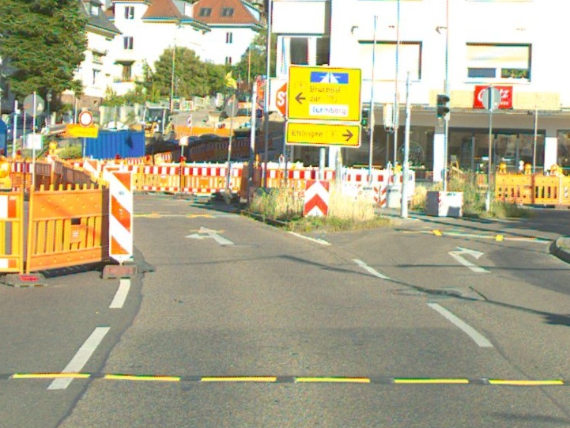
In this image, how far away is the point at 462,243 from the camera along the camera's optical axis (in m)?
23.3

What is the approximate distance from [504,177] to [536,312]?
29.7 m

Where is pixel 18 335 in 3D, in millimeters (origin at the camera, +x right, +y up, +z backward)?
(-2246, -974, -11020)

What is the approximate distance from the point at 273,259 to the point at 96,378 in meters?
10.3

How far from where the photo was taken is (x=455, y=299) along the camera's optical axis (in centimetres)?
1409

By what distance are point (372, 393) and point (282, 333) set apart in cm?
278

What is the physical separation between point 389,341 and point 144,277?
6306 millimetres

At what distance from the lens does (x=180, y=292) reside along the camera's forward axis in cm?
1462

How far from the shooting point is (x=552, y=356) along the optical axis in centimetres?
1012

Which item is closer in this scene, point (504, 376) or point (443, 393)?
point (443, 393)

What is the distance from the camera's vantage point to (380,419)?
7.66 m

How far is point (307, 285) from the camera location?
15714 millimetres

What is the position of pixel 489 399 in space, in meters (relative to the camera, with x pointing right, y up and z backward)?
(1.32, -1.14, -8.25)

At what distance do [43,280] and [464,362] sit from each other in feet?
22.7

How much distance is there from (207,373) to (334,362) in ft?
3.27

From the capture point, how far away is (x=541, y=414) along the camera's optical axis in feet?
25.6

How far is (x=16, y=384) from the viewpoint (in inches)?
342

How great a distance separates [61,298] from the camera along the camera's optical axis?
13.7 m

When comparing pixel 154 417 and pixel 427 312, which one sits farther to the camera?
pixel 427 312

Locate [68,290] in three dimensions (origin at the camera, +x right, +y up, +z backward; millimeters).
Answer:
(-2424, -820, -14592)

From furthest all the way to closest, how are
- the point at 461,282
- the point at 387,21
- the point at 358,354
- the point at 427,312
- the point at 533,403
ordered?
the point at 387,21 → the point at 461,282 → the point at 427,312 → the point at 358,354 → the point at 533,403

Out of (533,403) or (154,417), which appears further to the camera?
(533,403)

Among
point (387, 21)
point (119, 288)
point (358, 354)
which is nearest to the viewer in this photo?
point (358, 354)
